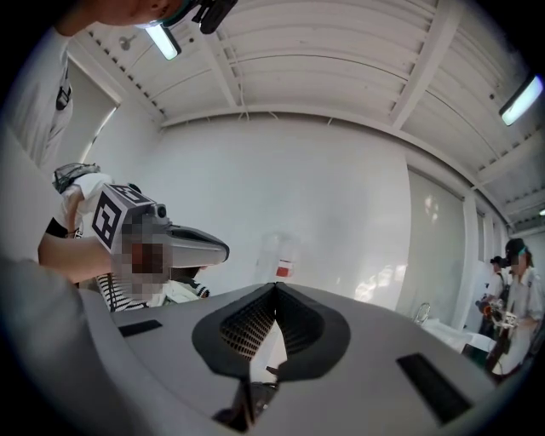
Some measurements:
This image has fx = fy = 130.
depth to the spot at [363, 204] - 98.9 cm
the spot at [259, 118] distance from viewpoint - 144.4 cm
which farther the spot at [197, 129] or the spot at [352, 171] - the spot at [197, 129]
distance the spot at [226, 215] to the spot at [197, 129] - 167.6 cm
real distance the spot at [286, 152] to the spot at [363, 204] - 88.5 cm
